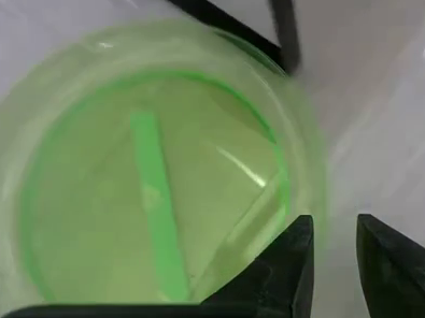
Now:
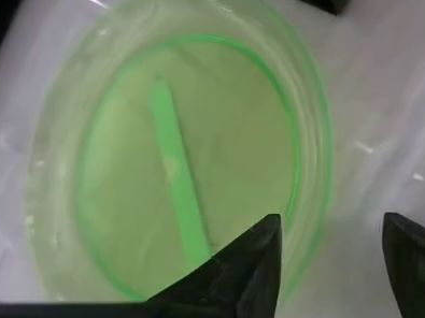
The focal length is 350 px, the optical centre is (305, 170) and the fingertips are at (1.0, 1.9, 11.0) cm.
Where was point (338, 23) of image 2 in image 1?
[288, 82]
